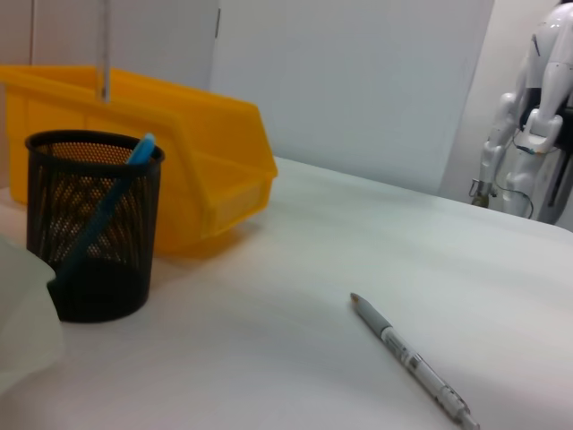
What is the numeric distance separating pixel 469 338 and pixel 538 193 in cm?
165.8

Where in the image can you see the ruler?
(103, 46)

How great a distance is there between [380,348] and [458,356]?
0.058 meters

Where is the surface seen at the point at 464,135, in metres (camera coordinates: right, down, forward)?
(0.819, -0.363, 2.445)

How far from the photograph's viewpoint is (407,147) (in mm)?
860

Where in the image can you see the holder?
(90, 224)

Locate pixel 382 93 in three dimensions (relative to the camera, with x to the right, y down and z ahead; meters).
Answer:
(0.158, -0.191, 0.847)

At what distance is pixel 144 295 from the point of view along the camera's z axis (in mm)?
376

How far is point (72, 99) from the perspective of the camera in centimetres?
43.8

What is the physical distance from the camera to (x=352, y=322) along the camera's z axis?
406mm

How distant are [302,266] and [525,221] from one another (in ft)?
1.389

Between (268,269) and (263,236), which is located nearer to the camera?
(268,269)

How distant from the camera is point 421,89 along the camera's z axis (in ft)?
2.723

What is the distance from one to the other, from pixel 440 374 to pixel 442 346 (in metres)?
0.039

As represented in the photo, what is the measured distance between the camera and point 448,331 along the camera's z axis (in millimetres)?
422

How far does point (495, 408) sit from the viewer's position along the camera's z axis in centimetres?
33.8

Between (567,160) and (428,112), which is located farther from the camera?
(567,160)

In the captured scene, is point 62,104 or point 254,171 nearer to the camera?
point 62,104

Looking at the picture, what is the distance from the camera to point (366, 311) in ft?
1.339
